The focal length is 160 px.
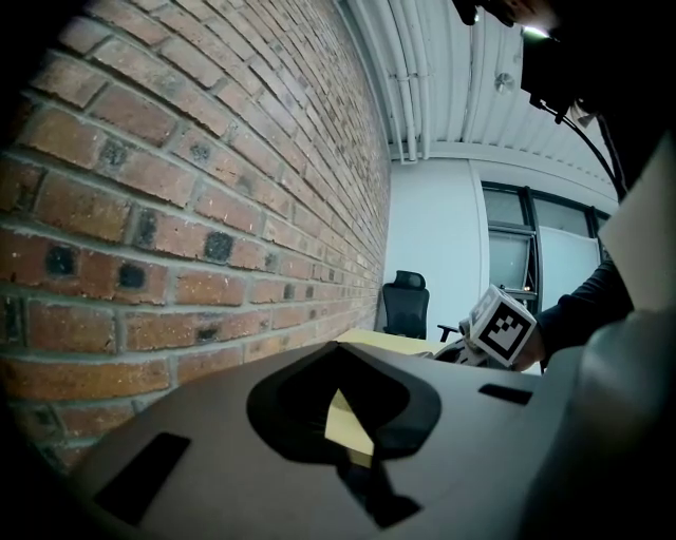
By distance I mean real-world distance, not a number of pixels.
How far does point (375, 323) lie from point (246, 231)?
1549 mm

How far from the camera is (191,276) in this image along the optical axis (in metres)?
0.16

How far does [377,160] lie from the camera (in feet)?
3.52

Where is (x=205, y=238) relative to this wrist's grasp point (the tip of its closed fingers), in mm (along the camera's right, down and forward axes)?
(-182, -91, 67)

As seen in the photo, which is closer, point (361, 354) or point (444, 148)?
point (361, 354)

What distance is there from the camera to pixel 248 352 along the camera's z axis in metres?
0.25

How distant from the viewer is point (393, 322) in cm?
138.1

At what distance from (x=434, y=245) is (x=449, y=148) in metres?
1.37

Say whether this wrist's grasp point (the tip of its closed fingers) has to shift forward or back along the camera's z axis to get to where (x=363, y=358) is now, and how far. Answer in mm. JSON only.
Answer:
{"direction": "back", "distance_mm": 30}

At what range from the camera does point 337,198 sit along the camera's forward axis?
52.5 centimetres

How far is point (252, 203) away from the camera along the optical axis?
0.786 ft

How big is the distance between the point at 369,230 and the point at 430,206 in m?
1.26

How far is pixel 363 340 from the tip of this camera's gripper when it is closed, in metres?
0.59

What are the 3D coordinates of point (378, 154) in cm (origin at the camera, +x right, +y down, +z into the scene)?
(34.9, -91.0, 110.9)

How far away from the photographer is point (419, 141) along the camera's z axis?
1.64 m

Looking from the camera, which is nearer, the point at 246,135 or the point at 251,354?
the point at 246,135

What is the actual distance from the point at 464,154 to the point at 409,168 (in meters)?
0.76

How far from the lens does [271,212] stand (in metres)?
0.28

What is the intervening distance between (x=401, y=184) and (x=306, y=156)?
75.96 inches

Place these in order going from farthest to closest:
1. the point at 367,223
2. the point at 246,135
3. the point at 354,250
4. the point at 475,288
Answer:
the point at 475,288, the point at 367,223, the point at 354,250, the point at 246,135

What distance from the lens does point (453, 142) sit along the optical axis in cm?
149.0

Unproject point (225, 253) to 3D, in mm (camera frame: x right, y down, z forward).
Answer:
(-162, -19, 207)

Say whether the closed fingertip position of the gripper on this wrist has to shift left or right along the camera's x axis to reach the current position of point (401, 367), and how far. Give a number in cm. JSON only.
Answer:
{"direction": "right", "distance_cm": 2.3}

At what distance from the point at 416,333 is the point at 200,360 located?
157.5 cm

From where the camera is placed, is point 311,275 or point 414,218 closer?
point 311,275

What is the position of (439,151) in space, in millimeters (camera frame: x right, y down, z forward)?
(1345, -1492, 1566)

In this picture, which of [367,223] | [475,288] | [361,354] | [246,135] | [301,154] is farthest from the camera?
[475,288]
